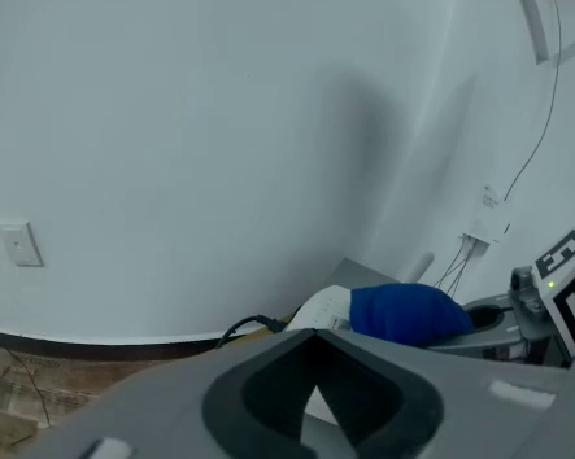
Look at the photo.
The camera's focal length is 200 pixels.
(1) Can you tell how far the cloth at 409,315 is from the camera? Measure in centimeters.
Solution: 14.9
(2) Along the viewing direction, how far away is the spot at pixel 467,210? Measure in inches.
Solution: 19.9
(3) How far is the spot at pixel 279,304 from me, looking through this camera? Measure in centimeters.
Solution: 50.9
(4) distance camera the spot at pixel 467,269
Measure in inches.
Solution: 25.9
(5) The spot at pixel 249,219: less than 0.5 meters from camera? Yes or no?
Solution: Yes.
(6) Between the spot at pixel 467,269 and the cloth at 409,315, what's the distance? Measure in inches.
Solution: 34.2
